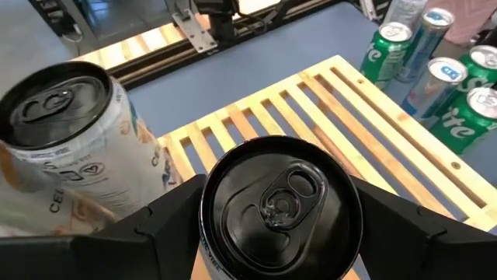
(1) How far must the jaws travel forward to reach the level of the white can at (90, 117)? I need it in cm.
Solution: 2.6 cm from the fingertips.
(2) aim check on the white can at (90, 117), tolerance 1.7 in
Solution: No
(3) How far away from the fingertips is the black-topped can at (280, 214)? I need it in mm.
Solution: The gap is 25 mm.
